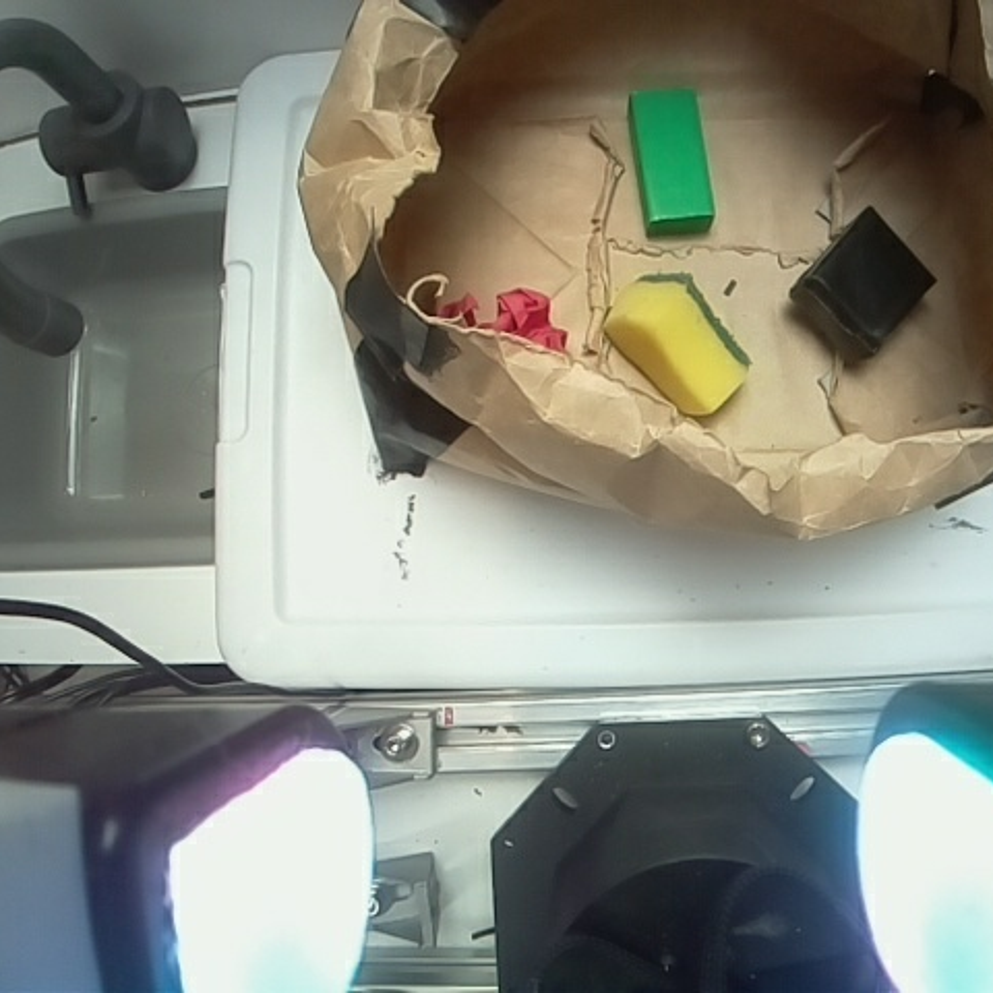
(1) Would a 8.1 centimetres slot accommodate the black box widthwise? Yes or no?
Solution: Yes
(2) Camera-to-black box range?
Solution: The camera is 27.0 centimetres from the black box.
